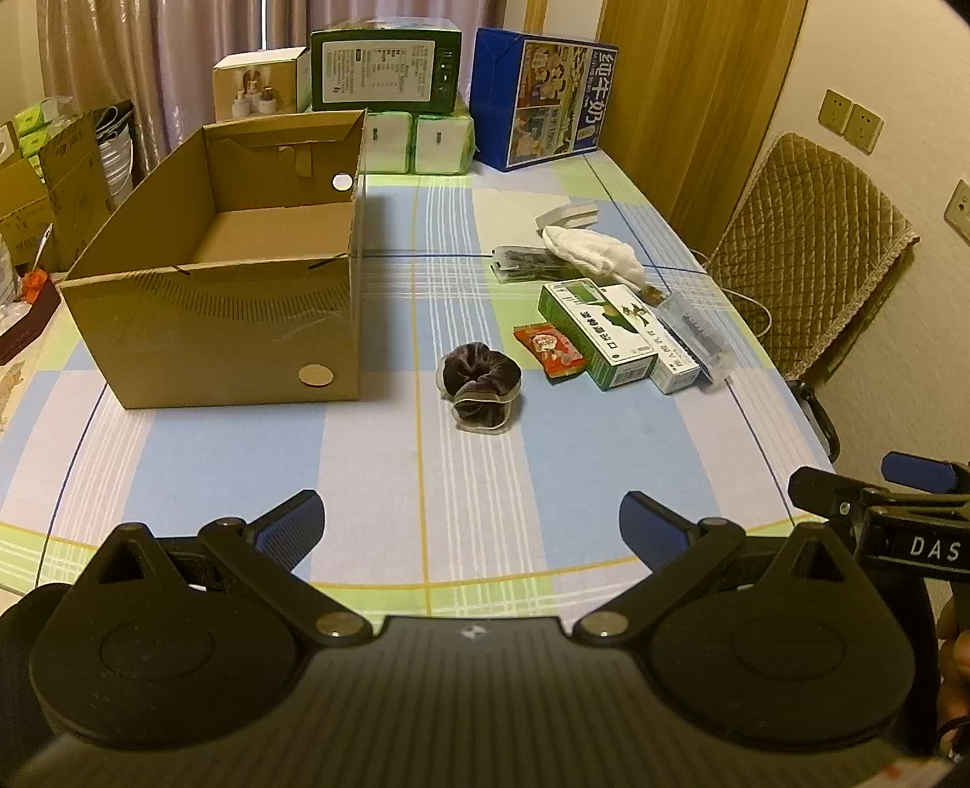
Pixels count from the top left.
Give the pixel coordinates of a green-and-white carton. (598, 334)
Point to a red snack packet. (549, 350)
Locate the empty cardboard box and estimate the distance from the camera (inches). (213, 340), 10.5 inches
